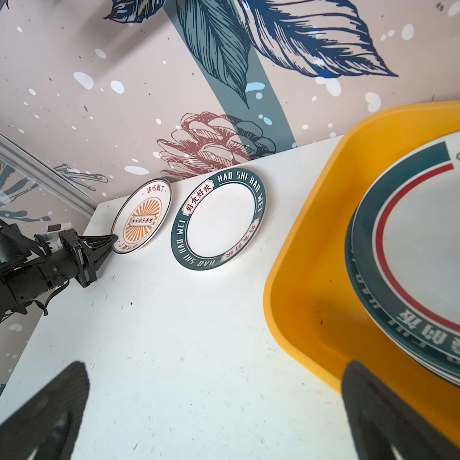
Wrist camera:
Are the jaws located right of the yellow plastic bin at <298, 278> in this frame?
No.
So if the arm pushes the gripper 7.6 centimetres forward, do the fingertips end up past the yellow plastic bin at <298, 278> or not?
No.
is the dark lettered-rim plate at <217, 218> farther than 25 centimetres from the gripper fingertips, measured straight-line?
Yes.
